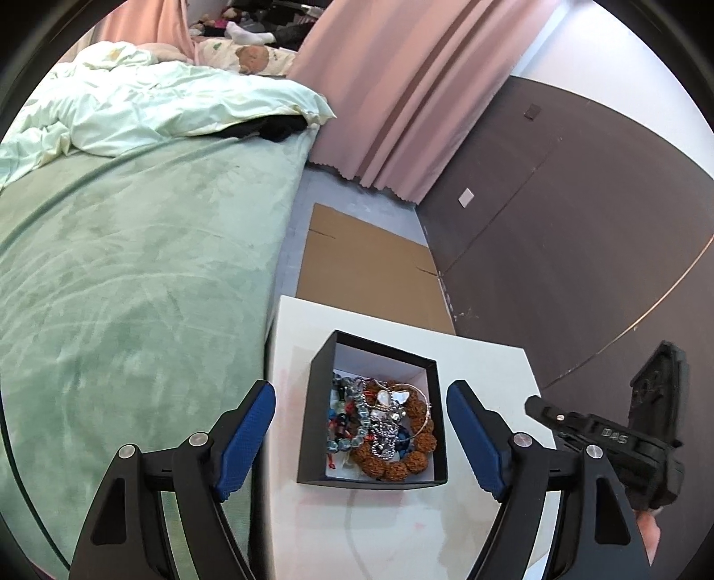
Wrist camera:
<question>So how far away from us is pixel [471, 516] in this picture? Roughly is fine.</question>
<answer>Approximately 22 centimetres</answer>
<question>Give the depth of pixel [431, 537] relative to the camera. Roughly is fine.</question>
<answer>Approximately 19 centimetres</answer>
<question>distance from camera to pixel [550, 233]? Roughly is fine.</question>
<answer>Approximately 77 centimetres</answer>
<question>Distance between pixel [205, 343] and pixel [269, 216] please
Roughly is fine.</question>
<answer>Approximately 23 centimetres</answer>
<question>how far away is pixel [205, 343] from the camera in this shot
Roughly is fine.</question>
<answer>Approximately 21 centimetres</answer>
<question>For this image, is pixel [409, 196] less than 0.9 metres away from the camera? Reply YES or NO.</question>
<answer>NO</answer>
